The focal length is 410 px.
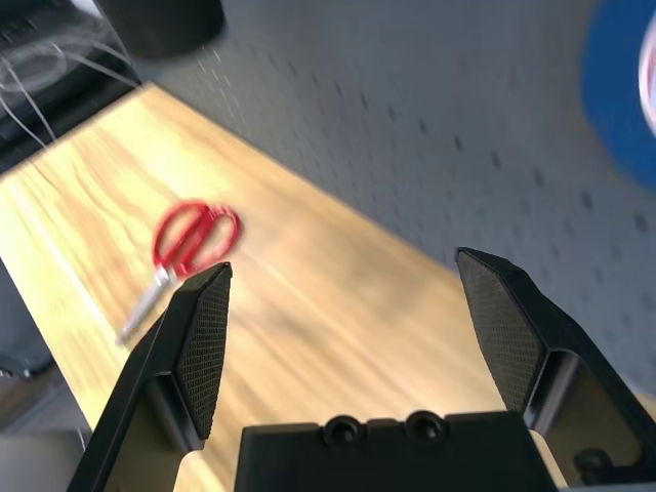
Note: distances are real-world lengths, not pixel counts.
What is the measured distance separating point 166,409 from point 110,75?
0.89 meters

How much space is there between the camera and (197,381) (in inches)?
3.64

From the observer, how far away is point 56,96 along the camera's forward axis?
2.461 ft

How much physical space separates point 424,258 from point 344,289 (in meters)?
0.07

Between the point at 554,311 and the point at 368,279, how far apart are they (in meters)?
0.26

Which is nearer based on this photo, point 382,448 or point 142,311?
point 382,448

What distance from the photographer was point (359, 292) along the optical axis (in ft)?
1.12

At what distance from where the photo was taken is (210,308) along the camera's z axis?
108mm

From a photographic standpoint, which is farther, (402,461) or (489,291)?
(489,291)

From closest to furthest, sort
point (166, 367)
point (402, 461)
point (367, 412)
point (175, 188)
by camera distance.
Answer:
point (402, 461), point (166, 367), point (367, 412), point (175, 188)

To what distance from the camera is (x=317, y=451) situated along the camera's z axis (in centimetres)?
6.1

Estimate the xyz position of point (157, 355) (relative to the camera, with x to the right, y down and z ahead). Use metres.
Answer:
(-0.035, 0.023, 0.085)

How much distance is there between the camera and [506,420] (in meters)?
0.06

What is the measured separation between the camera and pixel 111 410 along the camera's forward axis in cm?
7.3

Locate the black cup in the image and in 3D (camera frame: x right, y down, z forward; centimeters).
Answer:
(164, 23), at (-7.8, -10.9, 19.7)

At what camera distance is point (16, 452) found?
1.080 ft

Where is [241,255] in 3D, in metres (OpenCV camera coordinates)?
(-0.077, 0.010, 0.382)

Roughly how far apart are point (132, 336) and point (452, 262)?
0.923ft
